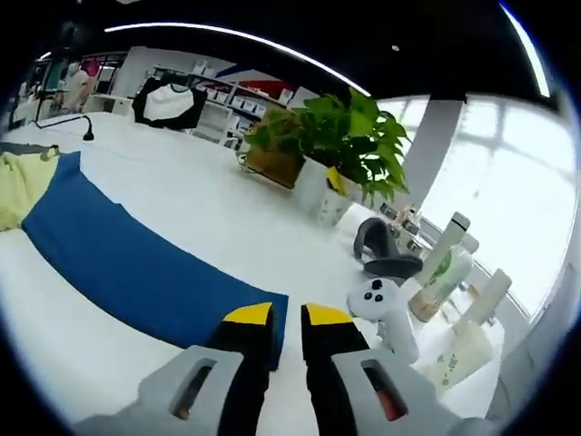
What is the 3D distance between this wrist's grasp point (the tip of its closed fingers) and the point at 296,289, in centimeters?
9.3

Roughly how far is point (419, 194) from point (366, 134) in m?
1.978

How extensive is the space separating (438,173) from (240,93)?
4.613 meters

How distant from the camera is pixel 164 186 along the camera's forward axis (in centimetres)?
28.0

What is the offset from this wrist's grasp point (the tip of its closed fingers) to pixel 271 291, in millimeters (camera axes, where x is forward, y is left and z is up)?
(67, 29, -24)

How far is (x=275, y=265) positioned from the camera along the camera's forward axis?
0.240m

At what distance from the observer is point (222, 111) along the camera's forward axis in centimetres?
189.8

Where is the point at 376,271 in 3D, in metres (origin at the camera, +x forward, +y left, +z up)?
(0.296, -0.151, -0.093)

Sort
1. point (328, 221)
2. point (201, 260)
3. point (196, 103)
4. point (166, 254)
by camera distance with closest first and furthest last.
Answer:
1. point (166, 254)
2. point (201, 260)
3. point (328, 221)
4. point (196, 103)

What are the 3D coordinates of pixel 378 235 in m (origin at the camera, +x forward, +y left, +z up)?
(0.394, -0.201, -0.041)

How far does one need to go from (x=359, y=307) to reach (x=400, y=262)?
116 mm

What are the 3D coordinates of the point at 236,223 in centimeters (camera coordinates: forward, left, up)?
(28.9, 8.0, -1.0)

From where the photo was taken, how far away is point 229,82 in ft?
12.923

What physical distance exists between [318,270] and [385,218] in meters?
0.277

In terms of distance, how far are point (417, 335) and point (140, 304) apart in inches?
13.86

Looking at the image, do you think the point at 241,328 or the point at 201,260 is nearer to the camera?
the point at 241,328

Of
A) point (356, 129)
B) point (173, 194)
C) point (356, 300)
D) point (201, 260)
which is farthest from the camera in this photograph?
point (356, 129)

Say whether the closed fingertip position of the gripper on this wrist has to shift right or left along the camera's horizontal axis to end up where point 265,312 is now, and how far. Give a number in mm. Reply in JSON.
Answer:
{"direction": "left", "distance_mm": 23}

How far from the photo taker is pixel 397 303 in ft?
0.597

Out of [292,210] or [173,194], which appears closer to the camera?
[173,194]

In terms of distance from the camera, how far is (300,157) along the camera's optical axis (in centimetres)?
53.4

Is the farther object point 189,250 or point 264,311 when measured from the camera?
point 189,250

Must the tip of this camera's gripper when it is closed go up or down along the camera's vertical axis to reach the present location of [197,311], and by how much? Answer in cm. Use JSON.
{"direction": "down", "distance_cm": 2.1}

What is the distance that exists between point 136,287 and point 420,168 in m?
2.544

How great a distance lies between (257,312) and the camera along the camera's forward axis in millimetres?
91

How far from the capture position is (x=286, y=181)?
2.161ft

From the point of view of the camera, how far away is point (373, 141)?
1.244 feet
